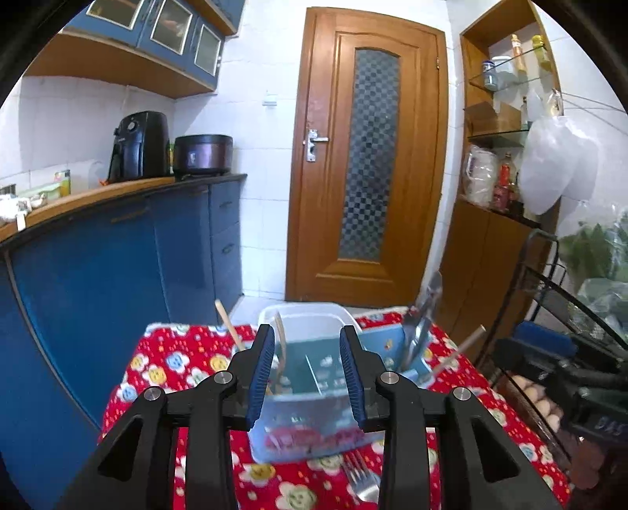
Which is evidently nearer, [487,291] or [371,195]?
[487,291]

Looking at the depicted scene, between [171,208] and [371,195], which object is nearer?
[171,208]

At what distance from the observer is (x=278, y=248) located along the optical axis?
1444 mm

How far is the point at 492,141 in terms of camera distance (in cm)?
81.2

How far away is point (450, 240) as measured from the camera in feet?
3.780

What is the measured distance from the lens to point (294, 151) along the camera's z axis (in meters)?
1.186

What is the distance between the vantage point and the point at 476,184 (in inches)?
36.53

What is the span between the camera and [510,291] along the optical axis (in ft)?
1.227

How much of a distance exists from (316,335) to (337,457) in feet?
0.663

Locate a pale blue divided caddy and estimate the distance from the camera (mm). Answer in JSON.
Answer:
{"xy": [306, 431], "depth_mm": 171}

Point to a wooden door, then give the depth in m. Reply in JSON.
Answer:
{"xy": [369, 157], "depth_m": 1.185}

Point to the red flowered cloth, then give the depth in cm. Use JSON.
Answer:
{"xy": [169, 361], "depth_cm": 31.3}

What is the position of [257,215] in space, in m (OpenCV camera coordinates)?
(-0.302, -0.309, 1.370)

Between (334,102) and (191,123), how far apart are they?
85.6 cm

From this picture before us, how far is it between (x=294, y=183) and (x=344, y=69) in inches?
28.92

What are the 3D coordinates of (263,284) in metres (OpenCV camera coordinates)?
(-0.292, 0.101, 1.550)

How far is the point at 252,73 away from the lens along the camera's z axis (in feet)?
3.359

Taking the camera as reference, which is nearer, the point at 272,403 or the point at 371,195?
the point at 272,403

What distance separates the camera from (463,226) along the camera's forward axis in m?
1.025

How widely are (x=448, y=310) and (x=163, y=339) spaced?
4.072 ft

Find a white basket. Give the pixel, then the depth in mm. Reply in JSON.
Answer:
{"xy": [306, 316], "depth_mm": 363}
